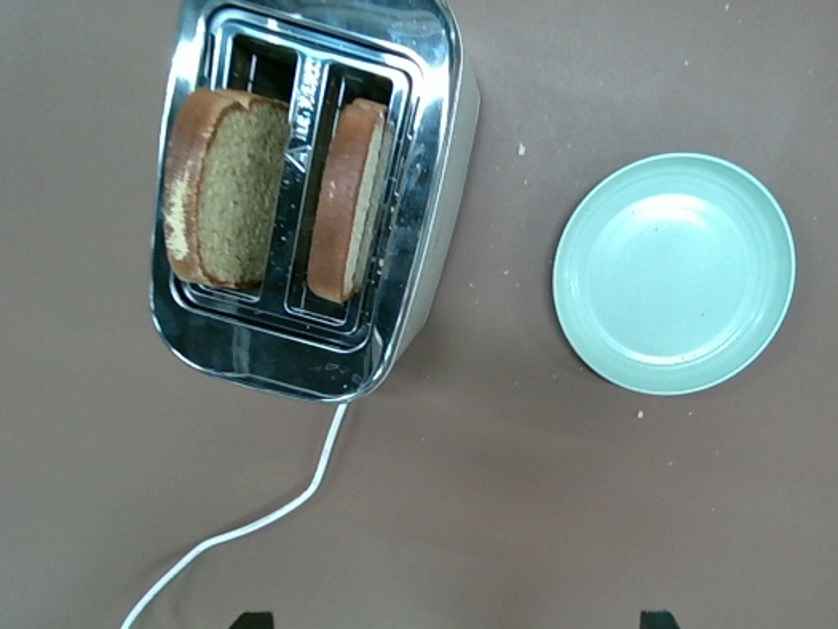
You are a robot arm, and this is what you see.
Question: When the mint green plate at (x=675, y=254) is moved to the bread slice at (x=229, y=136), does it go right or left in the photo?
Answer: left

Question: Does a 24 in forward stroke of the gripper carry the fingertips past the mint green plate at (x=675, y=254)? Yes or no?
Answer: yes

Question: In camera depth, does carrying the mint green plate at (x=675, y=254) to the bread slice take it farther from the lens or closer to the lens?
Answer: closer

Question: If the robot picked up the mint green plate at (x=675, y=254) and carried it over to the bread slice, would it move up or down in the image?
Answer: up

